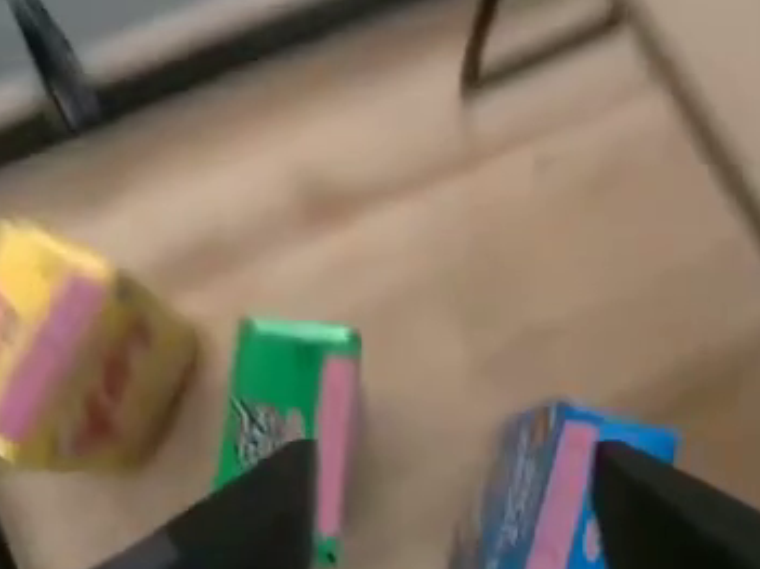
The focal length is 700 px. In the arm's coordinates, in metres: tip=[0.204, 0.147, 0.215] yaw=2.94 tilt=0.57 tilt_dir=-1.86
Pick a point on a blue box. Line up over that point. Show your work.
Blue box: pixel (529, 565)
Spot straight below the gripper: (398, 498)
Offset right in the image ≈ 0.032 m
Offset up in the image ≈ -0.021 m
Image right, in the arm's axes = (cos(yaw), sin(yaw)) = (cos(2.94), sin(2.94)) = (-0.980, 0.200)
Image up, in the arm's axes = (-sin(yaw), cos(yaw)) = (-0.200, -0.980)
Move = offset right × image right + offset up × image up = 0.032 × (-0.980, 0.200) + (-0.021) × (-0.200, -0.980) = (-0.027, 0.027) m
New position = tip + move = (0.204, 0.147) + (-0.027, 0.027) = (0.177, 0.174) m
Distance to move = √((-0.027)² + 0.027²) = 0.038 m
Lined up before moving (within 0.02 m)? 0.038 ≥ 0.02, so no
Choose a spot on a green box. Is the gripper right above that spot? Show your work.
Green box: pixel (293, 397)
Spot straight below the gripper: (398, 498)
Offset right in the image ≈ -0.039 m
Offset up in the image ≈ 0.029 m
Image right, in the arm's axes = (cos(yaw), sin(yaw)) = (cos(2.94), sin(2.94)) = (-0.980, 0.200)
Image up, in the arm's axes = (-sin(yaw), cos(yaw)) = (-0.200, -0.980)
Move = offset right × image right + offset up × image up = -0.039 × (-0.980, 0.200) + 0.029 × (-0.200, -0.980) = (0.032, -0.036) m
New position = tip + move = (0.204, 0.147) + (0.032, -0.036) = (0.236, 0.111) m
Distance to move = √(0.032² + (-0.036)²) = 0.048 m
Lined up (within 0.02 m)? 0.048 ≥ 0.02, so no
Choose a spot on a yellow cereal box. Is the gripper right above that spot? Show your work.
Yellow cereal box: pixel (42, 386)
Spot straight below the gripper: (398, 498)
Offset right in the image ≈ -0.114 m
Offset up in the image ≈ 0.031 m
Image right, in the arm's axes = (cos(yaw), sin(yaw)) = (cos(2.94), sin(2.94)) = (-0.980, 0.200)
Image up, in the arm's axes = (-sin(yaw), cos(yaw)) = (-0.200, -0.980)
Move = offset right × image right + offset up × image up = -0.114 × (-0.980, 0.200) + 0.031 × (-0.200, -0.980) = (0.106, -0.053) m
New position = tip + move = (0.204, 0.147) + (0.106, -0.053) = (0.310, 0.094) m
Distance to move = √(0.106² + (-0.053)²) = 0.119 m
Lined up (within 0.02 m)? 0.119 ≥ 0.02, so no
